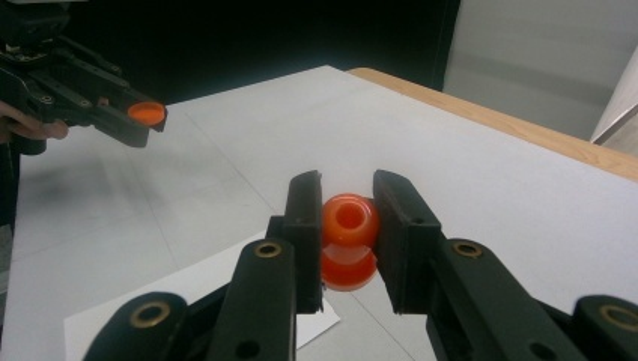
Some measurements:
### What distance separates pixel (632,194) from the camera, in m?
0.299 m, roughly.

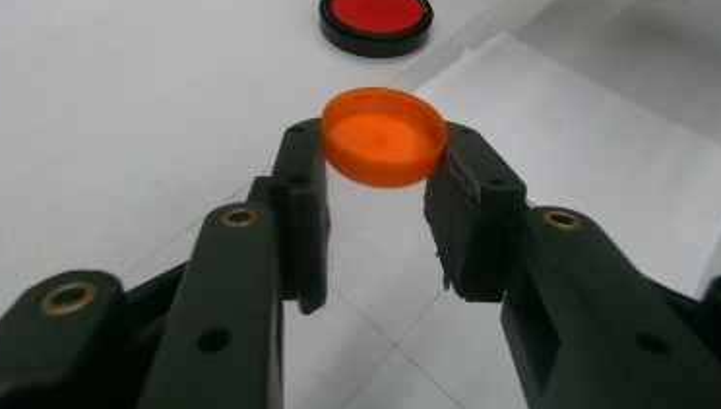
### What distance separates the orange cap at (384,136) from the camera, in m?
0.113 m, roughly.

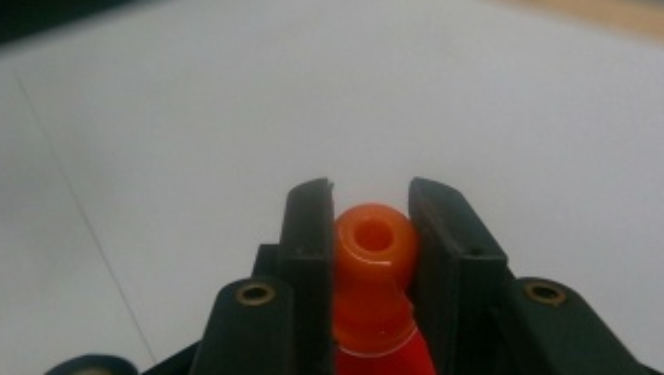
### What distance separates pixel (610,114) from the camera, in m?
0.206 m, roughly.

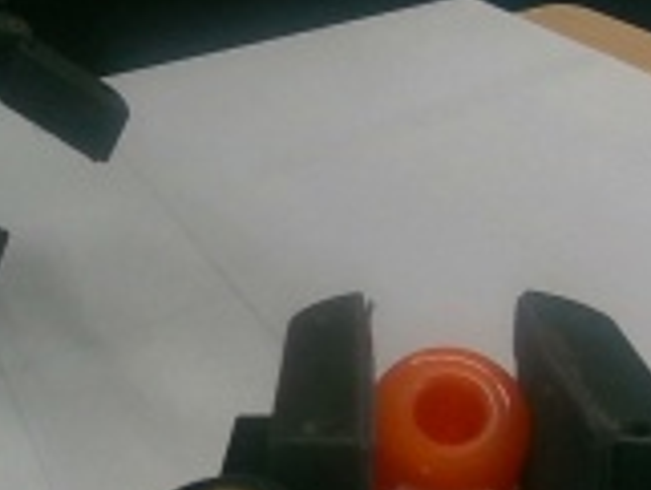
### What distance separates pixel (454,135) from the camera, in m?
0.460 m, roughly.

